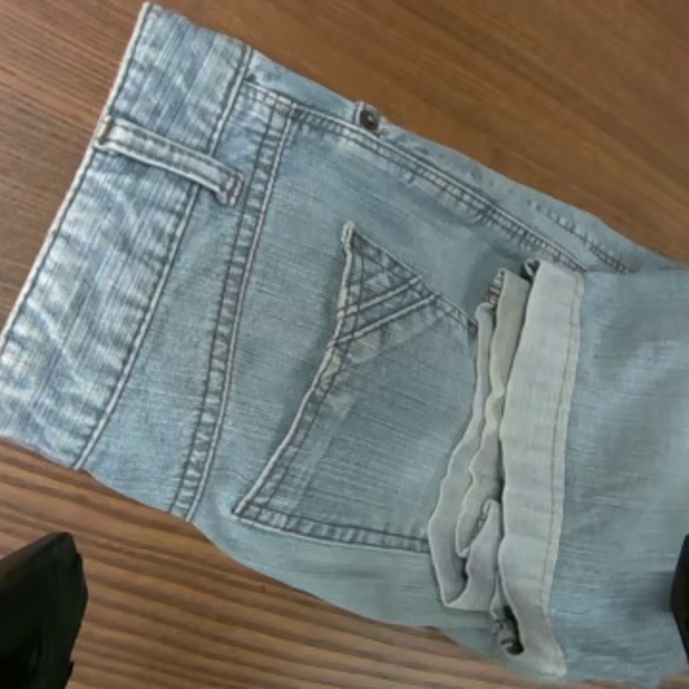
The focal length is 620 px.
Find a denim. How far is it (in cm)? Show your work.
Position in the image: (341, 345)
Edge pixels: (303, 588), (487, 170)
Apparent size = √((487 − 303)² + (588 − 170)²) = 457 px
Real size ≈ 23.2 cm
Depth = focal length × real size ÷ apparent size = 620 × 23.2 ÷ 457 = 31.5 cm
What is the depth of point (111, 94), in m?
0.259
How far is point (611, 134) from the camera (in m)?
0.387
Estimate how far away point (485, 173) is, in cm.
33.7
